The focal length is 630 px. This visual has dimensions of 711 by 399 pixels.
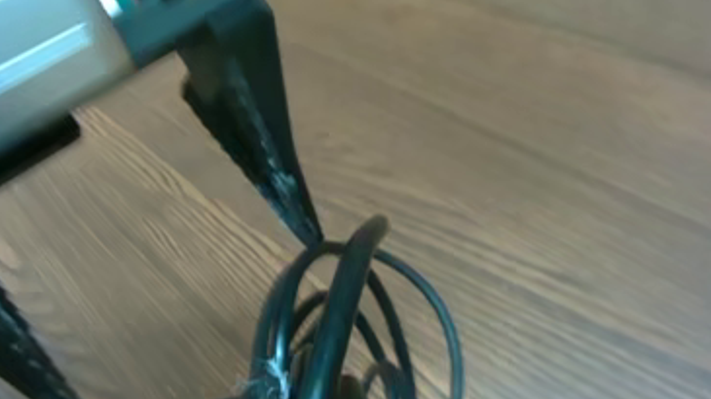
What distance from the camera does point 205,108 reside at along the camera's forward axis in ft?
0.708

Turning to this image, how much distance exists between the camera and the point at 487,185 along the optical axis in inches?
21.26

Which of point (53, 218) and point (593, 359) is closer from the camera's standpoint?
point (593, 359)

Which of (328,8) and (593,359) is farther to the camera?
(328,8)

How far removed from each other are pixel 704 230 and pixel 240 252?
0.360 meters

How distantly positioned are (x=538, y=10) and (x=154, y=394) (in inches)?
20.77

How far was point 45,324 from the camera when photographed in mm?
518

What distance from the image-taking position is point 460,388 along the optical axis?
16.86 inches

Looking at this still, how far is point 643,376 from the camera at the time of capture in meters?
0.416

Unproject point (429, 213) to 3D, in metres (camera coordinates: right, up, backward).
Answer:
(0.061, -0.011, -0.531)

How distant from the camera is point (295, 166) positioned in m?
0.194

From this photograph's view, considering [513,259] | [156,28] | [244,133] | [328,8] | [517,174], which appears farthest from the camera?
[328,8]

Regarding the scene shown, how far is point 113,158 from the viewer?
643 mm

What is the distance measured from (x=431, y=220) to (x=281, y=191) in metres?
0.339

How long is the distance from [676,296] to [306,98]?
0.385 m

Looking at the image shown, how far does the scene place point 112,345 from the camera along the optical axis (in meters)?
0.494

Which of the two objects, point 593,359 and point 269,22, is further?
point 593,359

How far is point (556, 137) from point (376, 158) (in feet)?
0.523

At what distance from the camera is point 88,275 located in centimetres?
54.6

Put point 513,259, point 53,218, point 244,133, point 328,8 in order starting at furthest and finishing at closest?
point 328,8, point 53,218, point 513,259, point 244,133

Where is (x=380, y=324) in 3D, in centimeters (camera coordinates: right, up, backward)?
(1.8, -9.1, -47.0)

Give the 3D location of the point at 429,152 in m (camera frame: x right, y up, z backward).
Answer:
(0.067, 0.043, -0.577)
